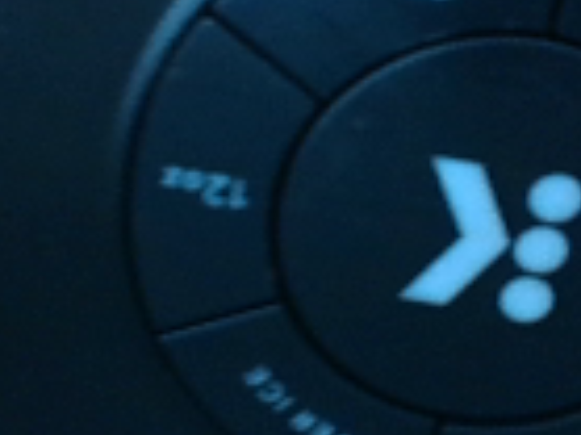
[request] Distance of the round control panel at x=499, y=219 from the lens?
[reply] Around 113 millimeters
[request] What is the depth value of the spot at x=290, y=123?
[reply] Around 111 millimeters
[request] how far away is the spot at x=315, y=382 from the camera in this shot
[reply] Around 122 millimeters
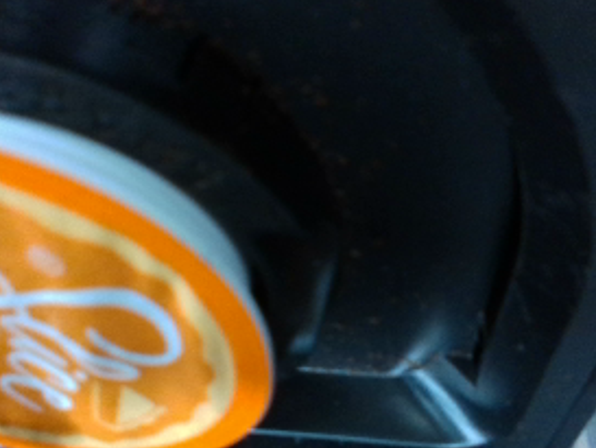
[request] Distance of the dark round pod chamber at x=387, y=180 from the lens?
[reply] Around 64 millimeters
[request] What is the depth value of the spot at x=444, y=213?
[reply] Around 66 millimeters
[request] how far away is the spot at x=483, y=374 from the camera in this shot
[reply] Around 81 millimeters
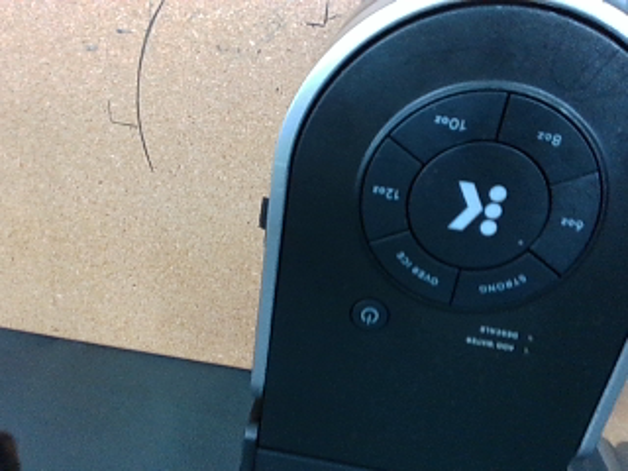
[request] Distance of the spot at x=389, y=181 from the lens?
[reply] Around 170 millimeters
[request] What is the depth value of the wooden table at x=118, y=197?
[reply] Around 533 millimeters
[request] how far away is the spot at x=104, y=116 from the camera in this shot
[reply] Around 502 millimeters
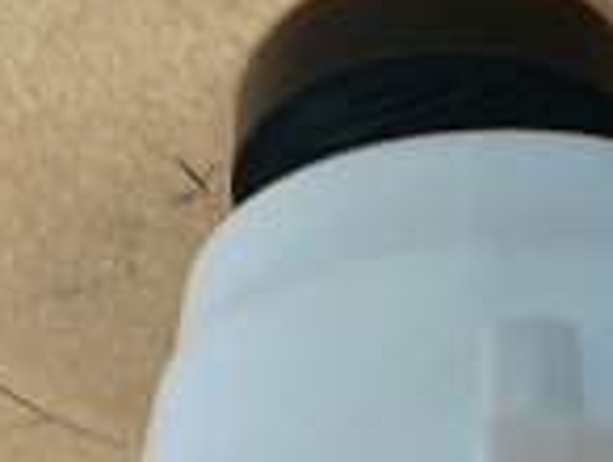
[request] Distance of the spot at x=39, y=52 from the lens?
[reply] Around 363 millimeters
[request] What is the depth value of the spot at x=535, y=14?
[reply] Around 321 millimeters
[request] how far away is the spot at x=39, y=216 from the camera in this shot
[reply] Around 425 millimeters
